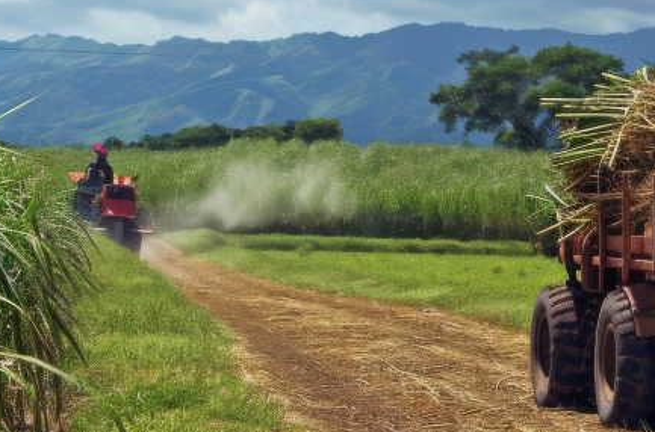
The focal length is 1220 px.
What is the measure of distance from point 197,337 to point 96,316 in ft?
4.49

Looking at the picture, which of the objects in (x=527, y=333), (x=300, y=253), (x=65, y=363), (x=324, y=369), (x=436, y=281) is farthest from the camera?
(x=300, y=253)

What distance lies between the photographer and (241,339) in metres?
14.1

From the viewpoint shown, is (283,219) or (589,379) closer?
(589,379)

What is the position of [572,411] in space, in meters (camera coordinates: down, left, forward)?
(1.65, -2.07, 10.40)

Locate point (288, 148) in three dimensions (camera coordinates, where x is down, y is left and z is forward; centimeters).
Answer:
(-241, 140, 4343)

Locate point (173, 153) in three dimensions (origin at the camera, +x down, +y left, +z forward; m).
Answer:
(-2.58, 6.32, 49.86)

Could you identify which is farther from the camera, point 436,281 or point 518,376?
point 436,281

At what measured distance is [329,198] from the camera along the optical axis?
36660 mm

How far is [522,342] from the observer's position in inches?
587

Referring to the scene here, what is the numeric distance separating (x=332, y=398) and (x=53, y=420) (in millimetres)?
2610

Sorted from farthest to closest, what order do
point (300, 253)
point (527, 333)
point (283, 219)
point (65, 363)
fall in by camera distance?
1. point (283, 219)
2. point (300, 253)
3. point (527, 333)
4. point (65, 363)

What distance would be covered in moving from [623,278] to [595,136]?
1.86m

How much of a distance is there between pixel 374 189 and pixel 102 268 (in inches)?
720

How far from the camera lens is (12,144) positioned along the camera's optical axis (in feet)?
31.3

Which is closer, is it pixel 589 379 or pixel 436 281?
pixel 589 379

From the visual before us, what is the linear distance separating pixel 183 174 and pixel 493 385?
31.4m

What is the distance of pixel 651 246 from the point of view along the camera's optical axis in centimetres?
849

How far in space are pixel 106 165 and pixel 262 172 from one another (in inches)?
470

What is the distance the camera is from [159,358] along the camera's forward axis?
1072 centimetres

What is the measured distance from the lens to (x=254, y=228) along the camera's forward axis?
123 ft

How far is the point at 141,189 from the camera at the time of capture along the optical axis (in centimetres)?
4088

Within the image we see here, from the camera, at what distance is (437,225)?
111 feet
